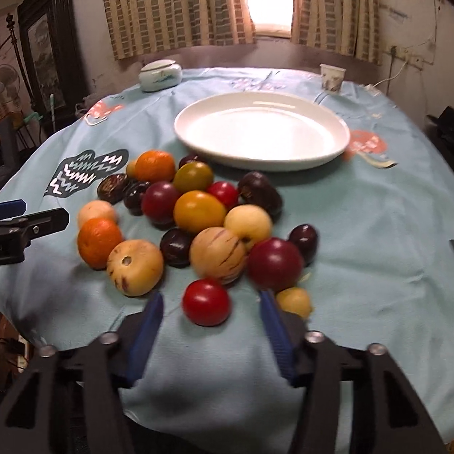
toward the empty white oval plate at column 262, row 131, the camera-relative depth direction for the small yellow fruit at column 294, row 301: farther
Horizontal move in the image needed to bring the small red tomato at column 206, row 301 to the small yellow fruit at column 294, row 301: right.
versus the empty white oval plate at column 262, row 131, the small red tomato at column 206, row 301 in camera depth: closer
Sliding the small red tomato at column 206, row 301 over to the empty white oval plate at column 262, row 131 would move it in the image in this vertical direction: up.
